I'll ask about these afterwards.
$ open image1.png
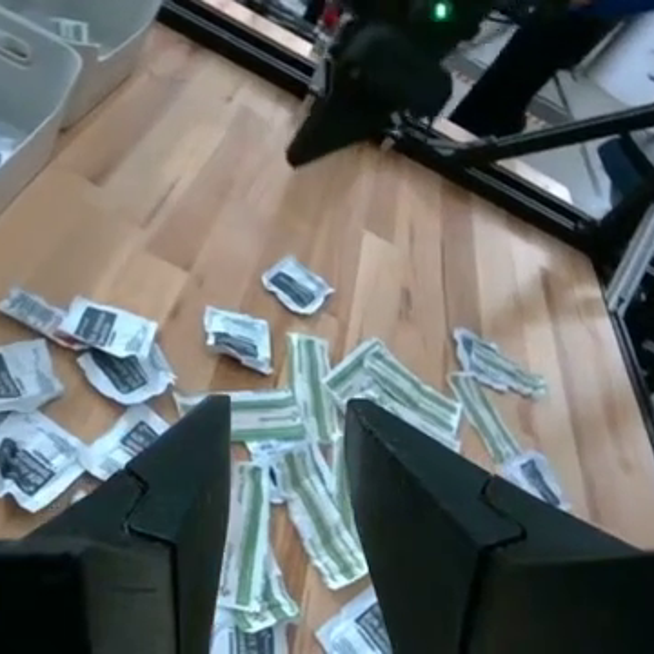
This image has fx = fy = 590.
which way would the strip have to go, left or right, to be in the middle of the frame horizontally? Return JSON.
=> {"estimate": "left"}
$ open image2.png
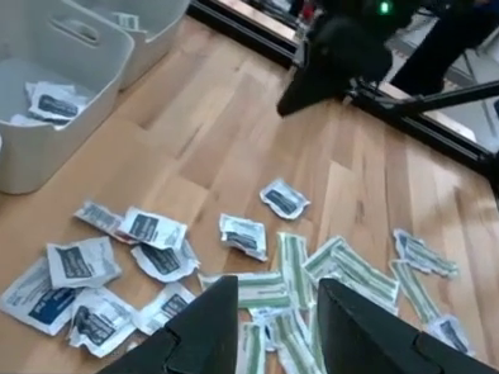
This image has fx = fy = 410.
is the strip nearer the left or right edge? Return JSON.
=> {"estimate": "right"}
